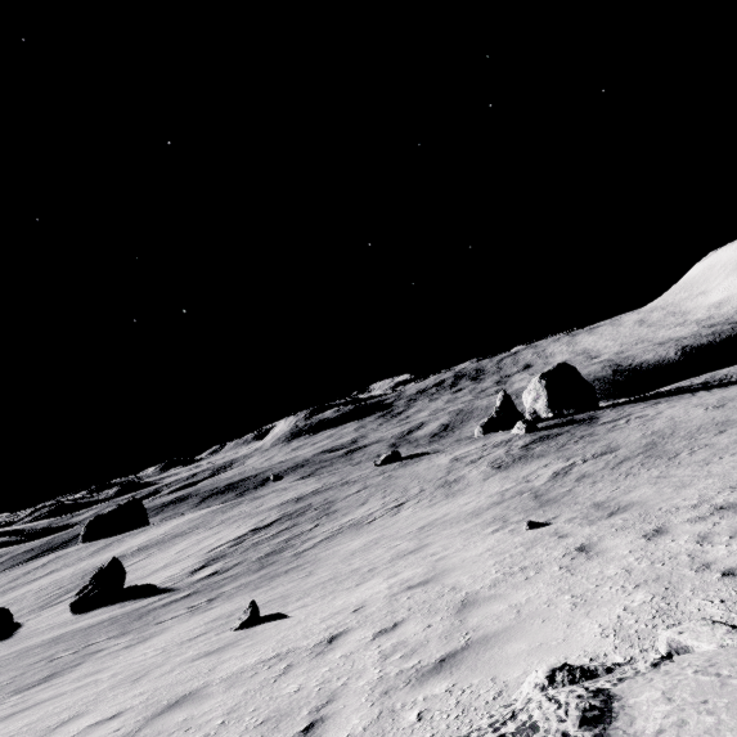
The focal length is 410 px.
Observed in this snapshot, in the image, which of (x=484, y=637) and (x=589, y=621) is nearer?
(x=589, y=621)

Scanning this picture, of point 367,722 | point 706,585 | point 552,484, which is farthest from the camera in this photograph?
point 552,484

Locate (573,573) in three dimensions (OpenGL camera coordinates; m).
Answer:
(2.75, -2.77, -5.48)

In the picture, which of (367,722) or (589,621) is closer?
(367,722)

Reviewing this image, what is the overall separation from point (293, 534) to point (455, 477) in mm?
10342

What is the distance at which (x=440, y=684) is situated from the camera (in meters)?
3.61

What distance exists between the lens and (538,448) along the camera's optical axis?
2612cm

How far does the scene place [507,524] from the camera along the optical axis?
11430 mm

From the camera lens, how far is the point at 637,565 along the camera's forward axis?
16.2 ft

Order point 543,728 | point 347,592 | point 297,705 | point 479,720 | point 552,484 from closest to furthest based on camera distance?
1. point 543,728
2. point 479,720
3. point 297,705
4. point 347,592
5. point 552,484

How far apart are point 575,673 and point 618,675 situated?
0.35 metres

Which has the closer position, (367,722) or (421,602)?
(367,722)

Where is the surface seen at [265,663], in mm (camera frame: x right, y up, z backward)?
(-1539, -4451, -6203)

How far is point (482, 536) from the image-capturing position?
1095 centimetres

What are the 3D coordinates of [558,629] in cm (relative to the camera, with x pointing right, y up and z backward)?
(182, -251, -389)

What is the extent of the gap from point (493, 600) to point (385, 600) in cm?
283

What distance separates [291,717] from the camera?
160 inches

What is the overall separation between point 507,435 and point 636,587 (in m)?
37.8

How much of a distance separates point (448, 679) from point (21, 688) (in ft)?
41.4

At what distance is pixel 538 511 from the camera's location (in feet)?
38.3

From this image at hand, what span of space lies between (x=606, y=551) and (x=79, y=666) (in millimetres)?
13235

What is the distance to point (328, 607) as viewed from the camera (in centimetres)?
877

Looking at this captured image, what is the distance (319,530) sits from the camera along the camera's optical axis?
23.2 m
